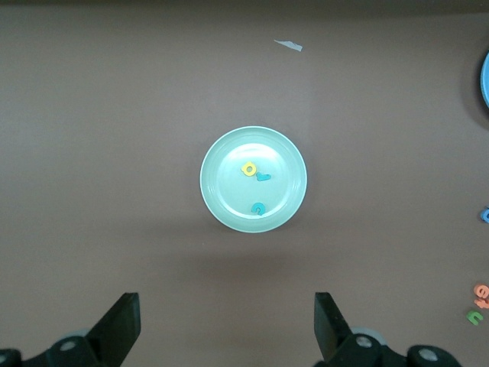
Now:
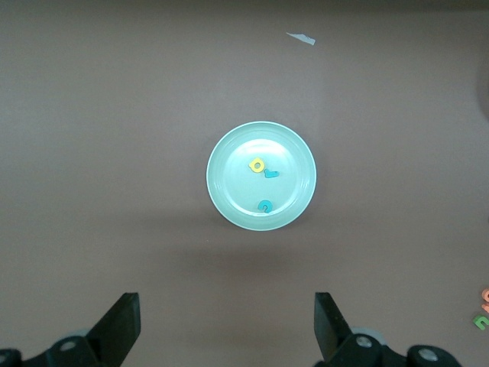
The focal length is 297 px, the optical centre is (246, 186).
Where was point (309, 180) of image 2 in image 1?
[300, 182]
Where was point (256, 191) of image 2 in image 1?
[249, 194]
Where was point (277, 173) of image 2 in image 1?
[269, 176]
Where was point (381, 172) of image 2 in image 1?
[371, 172]
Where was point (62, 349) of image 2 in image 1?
on the gripper
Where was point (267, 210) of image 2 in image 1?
[260, 212]
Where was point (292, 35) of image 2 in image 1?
[279, 42]
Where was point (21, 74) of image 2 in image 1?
[20, 87]
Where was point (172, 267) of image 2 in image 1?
[169, 270]
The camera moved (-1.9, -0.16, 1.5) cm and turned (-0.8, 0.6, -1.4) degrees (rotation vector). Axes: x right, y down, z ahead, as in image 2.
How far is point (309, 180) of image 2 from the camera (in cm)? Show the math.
Same point in image 1: (300, 182)
Lens distortion: small
Corrected for the turn = (300, 182) rotated by (0.8, -0.6, 1.4) degrees = (297, 179)
Parallax in x = 297 − 309 = -12 px
Pixels from centre = 297 − 246 = 51 px
Depth = (focal length × move right − pixels from centre × move ahead) / parallax = (297 × (-1.9) − 51 × 1.5) / (-12) = (-564.3 − 76.5) / (-12) = -640.8 / (-12) = 53.4 cm
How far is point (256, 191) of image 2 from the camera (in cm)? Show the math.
Same point in image 1: (249, 194)
Lens distortion: small
Corrected for the turn = (249, 194) rotated by (0.8, -0.6, 1.4) degrees = (246, 190)
Parallax in x = 246 − 256 = -10 px
Pixels from centre = 246 − 246 = 0 px
Depth = (focal length × move right − pixels from centre × move ahead) / parallax = (297 × (-1.9) − 0 × 1.5) / (-10) = (-564.3 − 0) / (-10) = -564.3 / (-10) = 56.4 cm
